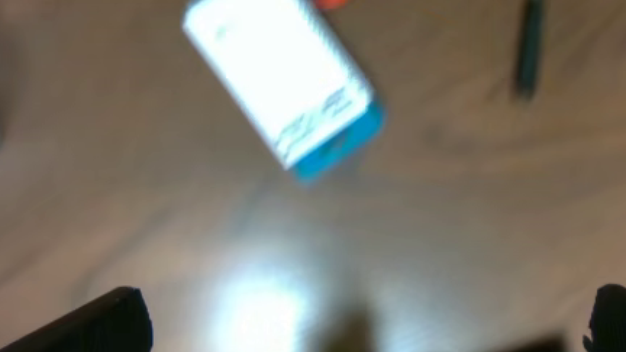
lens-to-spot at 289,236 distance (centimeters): 37.9
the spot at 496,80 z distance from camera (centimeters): 34.7
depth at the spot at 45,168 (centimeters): 38.8
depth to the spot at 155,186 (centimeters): 38.3
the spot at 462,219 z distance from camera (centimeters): 36.4
